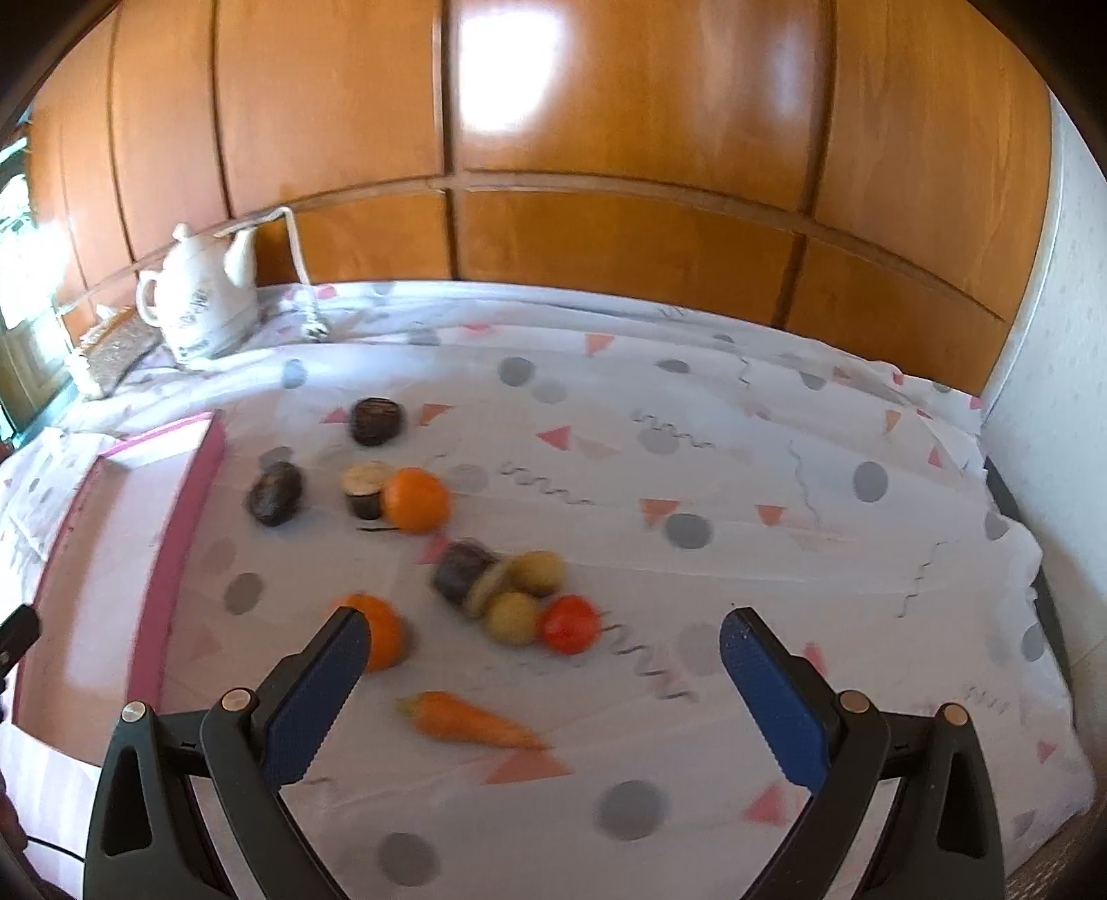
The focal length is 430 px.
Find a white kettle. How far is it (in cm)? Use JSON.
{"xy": [205, 295], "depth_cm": 35.9}
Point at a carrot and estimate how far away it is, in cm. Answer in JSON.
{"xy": [440, 714], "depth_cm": 15.8}
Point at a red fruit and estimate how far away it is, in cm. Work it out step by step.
Pixel: (571, 620)
Edge pixels: (548, 648), (591, 604)
Span in pixels = sqrt((591 - 548)**2 + (648 - 604)**2) = 62 px
True span ~ 2.9 cm
Distance from the camera = focal length * true span / span in pixels = 430 * 2.9 / 62 = 20.1 cm
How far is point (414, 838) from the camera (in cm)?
12.7
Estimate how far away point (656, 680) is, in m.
0.188
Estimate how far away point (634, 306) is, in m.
0.432
